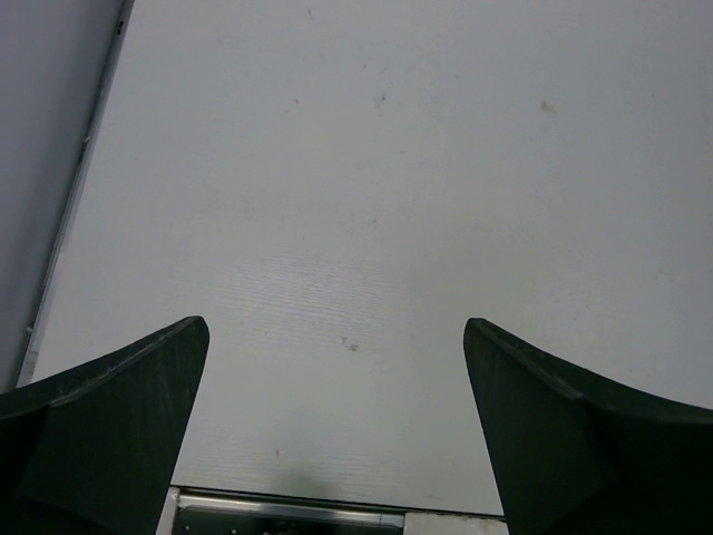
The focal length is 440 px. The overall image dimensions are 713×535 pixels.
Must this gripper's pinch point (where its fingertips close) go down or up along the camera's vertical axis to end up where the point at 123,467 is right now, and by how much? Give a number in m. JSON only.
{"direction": "down", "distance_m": 0.026}

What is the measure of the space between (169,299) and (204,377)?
8.1 cm

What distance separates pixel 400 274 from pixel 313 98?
8.28 inches

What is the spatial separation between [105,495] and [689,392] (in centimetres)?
53.0

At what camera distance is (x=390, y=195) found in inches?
17.72

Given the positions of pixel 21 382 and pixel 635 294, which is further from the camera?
pixel 635 294

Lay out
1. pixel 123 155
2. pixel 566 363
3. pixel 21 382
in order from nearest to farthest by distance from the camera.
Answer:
pixel 566 363 < pixel 21 382 < pixel 123 155

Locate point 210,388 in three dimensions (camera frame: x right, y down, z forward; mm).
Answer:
(-130, 105, 399)

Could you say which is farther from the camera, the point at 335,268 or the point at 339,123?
the point at 339,123

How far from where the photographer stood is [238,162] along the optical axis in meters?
0.443

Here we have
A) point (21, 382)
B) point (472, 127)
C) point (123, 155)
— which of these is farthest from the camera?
point (472, 127)

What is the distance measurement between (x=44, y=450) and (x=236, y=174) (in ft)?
1.302

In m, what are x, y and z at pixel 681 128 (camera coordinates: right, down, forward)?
(0.381, -0.169, 0.498)

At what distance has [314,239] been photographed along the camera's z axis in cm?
43.4

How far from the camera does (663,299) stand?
1.489ft

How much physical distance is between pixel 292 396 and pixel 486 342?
1.011 ft

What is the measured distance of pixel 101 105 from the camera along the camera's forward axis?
448 mm

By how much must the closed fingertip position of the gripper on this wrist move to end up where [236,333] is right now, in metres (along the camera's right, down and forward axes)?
(-0.103, 0.039, 0.261)

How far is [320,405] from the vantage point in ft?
1.325

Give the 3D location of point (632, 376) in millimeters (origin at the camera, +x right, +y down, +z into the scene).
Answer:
(283, 102, 435)

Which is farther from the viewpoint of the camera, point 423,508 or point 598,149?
point 598,149

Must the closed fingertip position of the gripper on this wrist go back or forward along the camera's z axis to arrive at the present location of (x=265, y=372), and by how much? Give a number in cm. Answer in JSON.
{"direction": "forward", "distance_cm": 25.6}

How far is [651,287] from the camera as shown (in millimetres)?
456

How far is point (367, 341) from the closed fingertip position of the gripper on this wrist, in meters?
0.274

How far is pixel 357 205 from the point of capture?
44.5 centimetres

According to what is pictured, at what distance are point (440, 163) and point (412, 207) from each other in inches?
2.37

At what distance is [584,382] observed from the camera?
0.086 m
